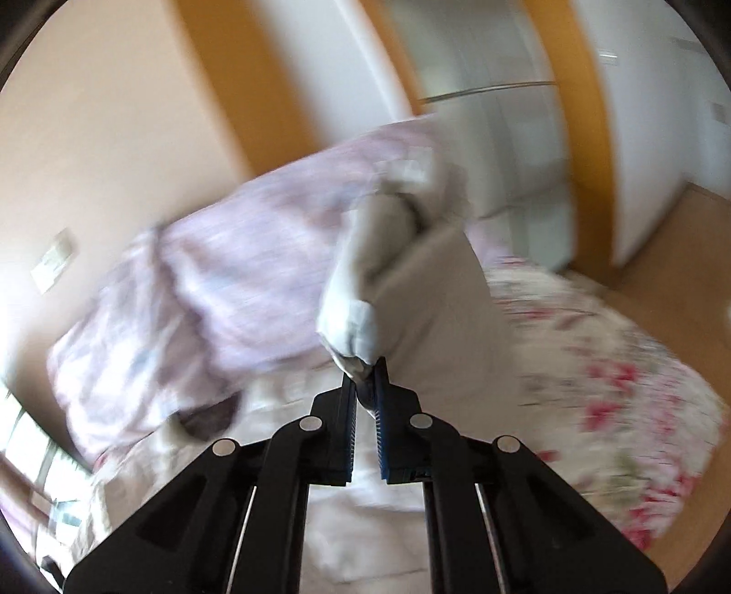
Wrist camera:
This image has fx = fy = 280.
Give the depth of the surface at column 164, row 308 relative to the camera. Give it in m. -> Approximately 0.423m.
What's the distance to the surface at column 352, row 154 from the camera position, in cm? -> Looks like 43.1cm.
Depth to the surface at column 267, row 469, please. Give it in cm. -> Looks like 5.6cm.
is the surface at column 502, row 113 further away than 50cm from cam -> yep
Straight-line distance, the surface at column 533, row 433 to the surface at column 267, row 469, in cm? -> approx 28.9cm
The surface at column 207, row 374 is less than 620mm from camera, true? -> yep
